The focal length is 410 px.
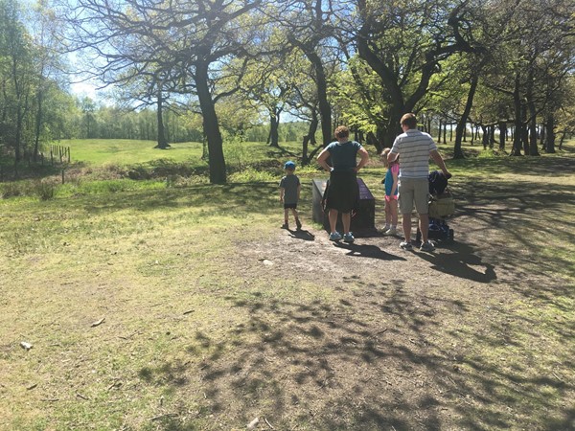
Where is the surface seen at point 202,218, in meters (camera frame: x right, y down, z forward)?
(-1.94, 0.08, 9.37)

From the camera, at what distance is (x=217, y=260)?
6035mm

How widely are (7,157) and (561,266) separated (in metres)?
45.2

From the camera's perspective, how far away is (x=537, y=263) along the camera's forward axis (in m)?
5.64

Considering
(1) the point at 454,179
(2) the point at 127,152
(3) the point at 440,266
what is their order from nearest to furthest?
(3) the point at 440,266 → (1) the point at 454,179 → (2) the point at 127,152

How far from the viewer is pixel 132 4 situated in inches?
452

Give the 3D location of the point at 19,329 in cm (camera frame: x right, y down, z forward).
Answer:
(-254, 109, 389)

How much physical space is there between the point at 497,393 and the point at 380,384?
0.79 metres

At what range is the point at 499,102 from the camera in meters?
33.9

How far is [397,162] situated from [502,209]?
4362 millimetres

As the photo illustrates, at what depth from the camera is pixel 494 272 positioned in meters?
5.36

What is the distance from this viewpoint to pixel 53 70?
26812 mm

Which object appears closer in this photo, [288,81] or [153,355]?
[153,355]

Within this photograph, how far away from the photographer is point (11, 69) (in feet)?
106

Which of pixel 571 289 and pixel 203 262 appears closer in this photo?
pixel 571 289

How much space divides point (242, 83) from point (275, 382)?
20.2 meters

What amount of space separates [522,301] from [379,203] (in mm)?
6861

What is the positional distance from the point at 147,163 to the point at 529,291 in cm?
3245

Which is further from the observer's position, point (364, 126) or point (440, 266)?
point (364, 126)

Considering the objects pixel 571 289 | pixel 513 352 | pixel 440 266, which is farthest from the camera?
pixel 440 266

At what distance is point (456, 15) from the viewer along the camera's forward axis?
1352 centimetres

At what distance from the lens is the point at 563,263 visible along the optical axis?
5582 mm

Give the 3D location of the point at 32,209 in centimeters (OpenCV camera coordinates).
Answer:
(-727, -18, 1167)
